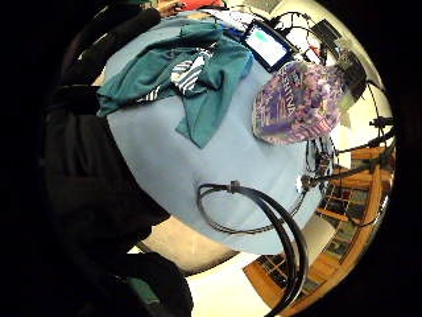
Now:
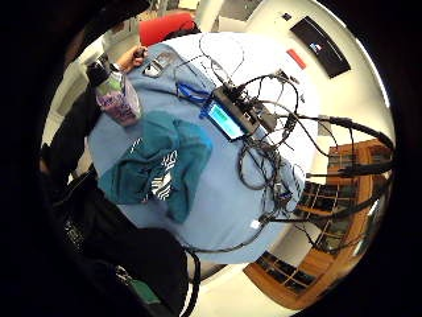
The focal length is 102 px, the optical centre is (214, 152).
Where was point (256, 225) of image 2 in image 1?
[298, 185]
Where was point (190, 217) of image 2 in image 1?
[217, 139]
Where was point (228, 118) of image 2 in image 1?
[270, 39]
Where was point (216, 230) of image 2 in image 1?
[254, 177]
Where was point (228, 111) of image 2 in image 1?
[271, 32]
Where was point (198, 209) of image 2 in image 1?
[232, 128]
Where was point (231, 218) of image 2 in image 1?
[274, 161]
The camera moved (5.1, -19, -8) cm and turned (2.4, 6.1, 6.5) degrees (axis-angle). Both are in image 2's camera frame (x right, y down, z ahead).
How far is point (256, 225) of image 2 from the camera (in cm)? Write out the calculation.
In image 1: (298, 185)
Lens distortion: too large to triangulate
Depth by eye ~ 30.2 cm
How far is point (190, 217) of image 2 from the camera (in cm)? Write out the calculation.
In image 1: (217, 139)
Lens distortion: too large to triangulate
Depth by eye ~ 24.5 cm
